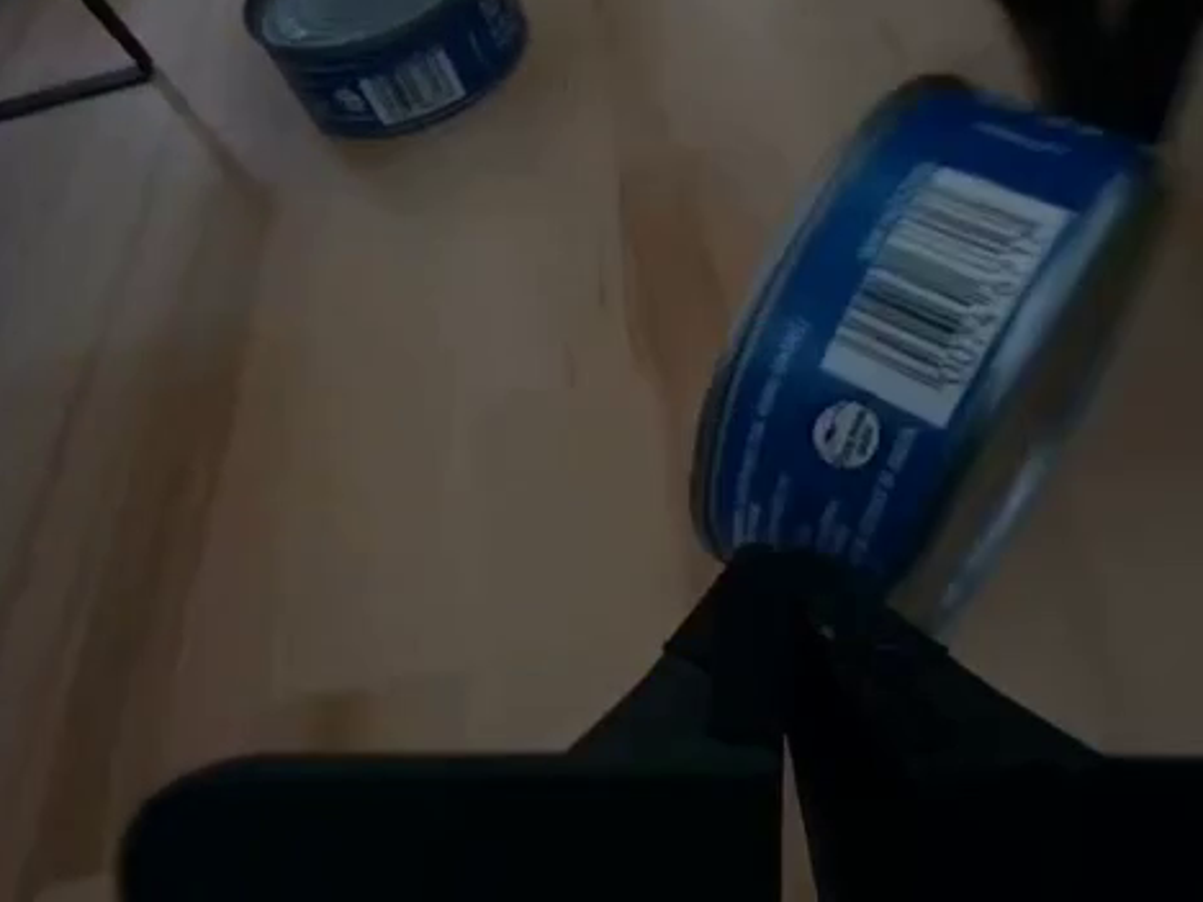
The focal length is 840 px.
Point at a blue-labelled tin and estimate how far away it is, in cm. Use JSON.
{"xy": [394, 50], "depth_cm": 25.0}
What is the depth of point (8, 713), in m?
0.180
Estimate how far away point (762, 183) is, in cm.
22.9
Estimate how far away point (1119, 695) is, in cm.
14.4
